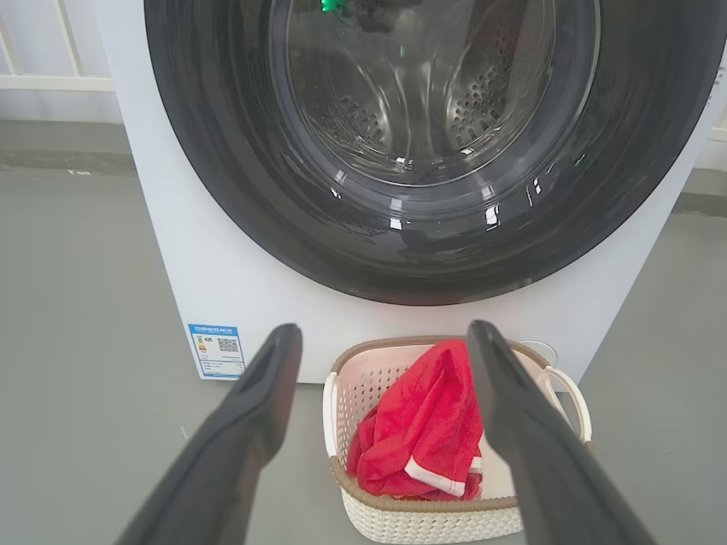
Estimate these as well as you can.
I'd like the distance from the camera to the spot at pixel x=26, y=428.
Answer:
about 54.5 centimeters
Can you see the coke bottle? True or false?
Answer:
false
